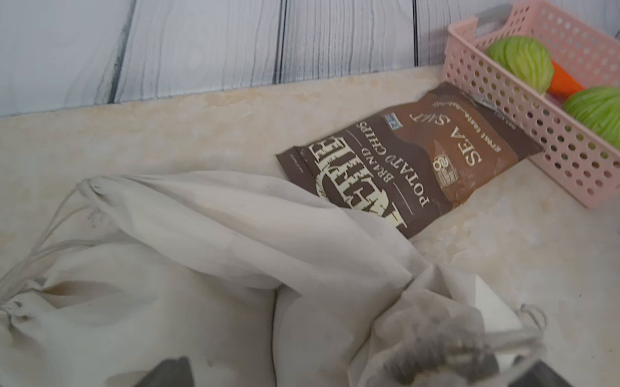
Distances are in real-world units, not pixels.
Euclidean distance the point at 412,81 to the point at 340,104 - 12.4 centimeters
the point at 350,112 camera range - 46.0 centimeters
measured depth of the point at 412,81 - 49.8 centimeters
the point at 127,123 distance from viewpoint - 43.9 centimeters
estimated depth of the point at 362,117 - 45.4 centimeters
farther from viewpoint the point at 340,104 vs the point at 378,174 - The point at 340,104
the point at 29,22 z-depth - 40.8 centimeters
